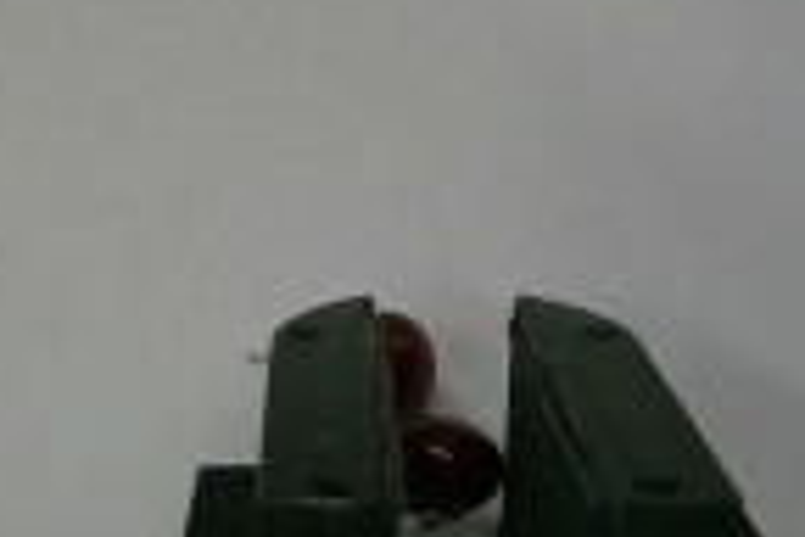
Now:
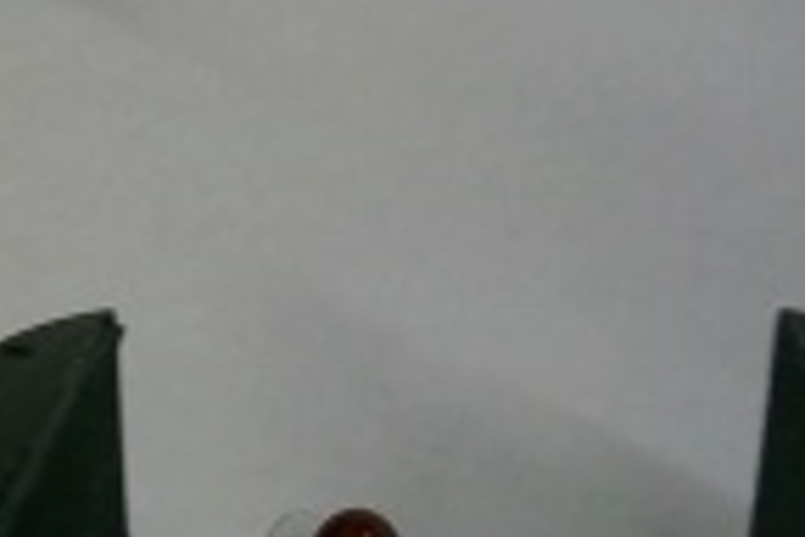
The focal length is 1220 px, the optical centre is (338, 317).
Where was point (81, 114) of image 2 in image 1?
out of view
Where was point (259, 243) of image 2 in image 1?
[332, 64]
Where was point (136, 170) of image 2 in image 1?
out of view
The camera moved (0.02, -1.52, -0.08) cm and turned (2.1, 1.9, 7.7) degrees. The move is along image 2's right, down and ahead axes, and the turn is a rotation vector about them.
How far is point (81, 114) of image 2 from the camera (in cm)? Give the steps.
In image 1: out of view, so can't triangulate
Depth ≈ 16.2 cm
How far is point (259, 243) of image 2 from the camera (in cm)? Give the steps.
In image 1: (332, 64)
Lens distortion: small
Corrected for the turn = (332, 64) rotated by (-2.1, -1.9, -7.7) degrees = (261, 116)
Parallax in y = 116 − 243 = -127 px
Pixels from centre = 116 − 317 = -201 px
Depth = (focal length × move down − pixels from centre × move ahead) / parallax = (1220 × (-1.52) − (-201) × (-0.08)) / (-127) = (-1854.4 − 16.08) / (-127) = -1870.48 / (-127) = 14.7 cm
